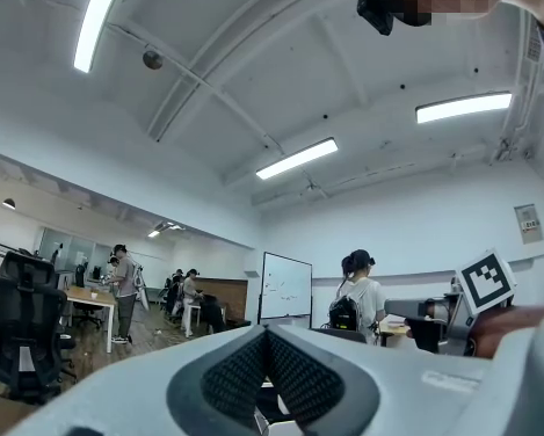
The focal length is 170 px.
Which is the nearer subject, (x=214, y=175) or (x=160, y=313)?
(x=214, y=175)

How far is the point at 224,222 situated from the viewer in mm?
3405

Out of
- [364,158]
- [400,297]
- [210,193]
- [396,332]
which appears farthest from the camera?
[210,193]

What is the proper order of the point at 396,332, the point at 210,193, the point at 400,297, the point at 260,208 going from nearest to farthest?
the point at 396,332, the point at 400,297, the point at 210,193, the point at 260,208

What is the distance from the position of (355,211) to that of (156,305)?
285.05 inches

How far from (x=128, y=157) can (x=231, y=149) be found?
1686 millimetres

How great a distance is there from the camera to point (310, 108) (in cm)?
219.7

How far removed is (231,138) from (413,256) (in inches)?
132.66

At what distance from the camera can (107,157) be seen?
1902mm

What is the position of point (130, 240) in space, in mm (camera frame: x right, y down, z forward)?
(-4659, 626, 4727)

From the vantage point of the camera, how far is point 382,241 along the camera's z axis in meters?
2.559

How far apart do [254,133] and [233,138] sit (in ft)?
1.201

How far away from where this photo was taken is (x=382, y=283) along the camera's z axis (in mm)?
2351

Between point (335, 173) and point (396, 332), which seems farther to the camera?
point (335, 173)

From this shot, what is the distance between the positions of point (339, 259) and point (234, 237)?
2.068 metres

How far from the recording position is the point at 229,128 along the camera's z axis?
101.01 inches

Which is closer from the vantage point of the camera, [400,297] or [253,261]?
[400,297]

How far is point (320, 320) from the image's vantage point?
104.97 inches

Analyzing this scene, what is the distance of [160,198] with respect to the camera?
2486 mm

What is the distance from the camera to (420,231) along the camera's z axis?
224.7 cm

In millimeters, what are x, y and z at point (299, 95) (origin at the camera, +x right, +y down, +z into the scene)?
(365, -1570, 2047)

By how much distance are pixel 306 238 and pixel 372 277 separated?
1.416m

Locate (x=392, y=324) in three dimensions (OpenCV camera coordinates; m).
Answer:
(1.740, 1.436, 1.938)
